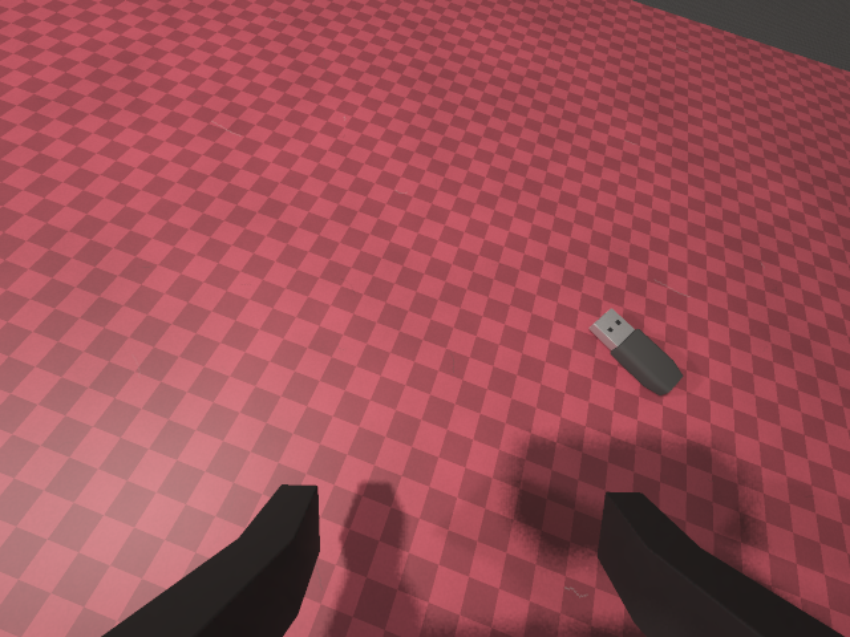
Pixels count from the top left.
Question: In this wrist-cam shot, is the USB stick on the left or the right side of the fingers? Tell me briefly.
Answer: Right, no doubt.

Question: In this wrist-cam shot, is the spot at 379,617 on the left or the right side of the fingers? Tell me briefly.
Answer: Left, no doubt.

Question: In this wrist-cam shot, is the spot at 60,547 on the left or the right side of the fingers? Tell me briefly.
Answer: Left, no doubt.

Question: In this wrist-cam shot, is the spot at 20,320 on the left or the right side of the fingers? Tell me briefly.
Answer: Left, no doubt.

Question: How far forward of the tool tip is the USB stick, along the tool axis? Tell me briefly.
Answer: Approx. 5.7 cm.

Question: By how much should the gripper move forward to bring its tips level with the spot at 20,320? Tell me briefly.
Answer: I'd say 4.5 cm.

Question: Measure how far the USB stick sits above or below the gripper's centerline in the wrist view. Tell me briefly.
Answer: 2.4 cm up in the wrist view.

